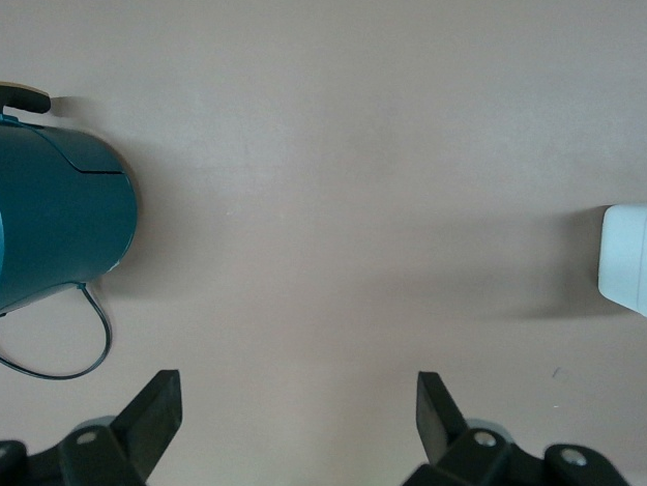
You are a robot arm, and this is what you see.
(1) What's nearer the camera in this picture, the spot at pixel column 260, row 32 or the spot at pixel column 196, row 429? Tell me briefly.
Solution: Going with the spot at pixel column 260, row 32.
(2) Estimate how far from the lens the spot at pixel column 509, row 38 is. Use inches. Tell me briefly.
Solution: About 22.0 inches from the camera.
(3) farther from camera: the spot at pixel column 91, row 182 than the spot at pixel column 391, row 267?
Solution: No.
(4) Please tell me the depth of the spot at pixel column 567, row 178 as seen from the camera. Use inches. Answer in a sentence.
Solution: I'd say 22.9 inches.
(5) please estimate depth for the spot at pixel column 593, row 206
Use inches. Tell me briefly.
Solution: Close to 23.1 inches.
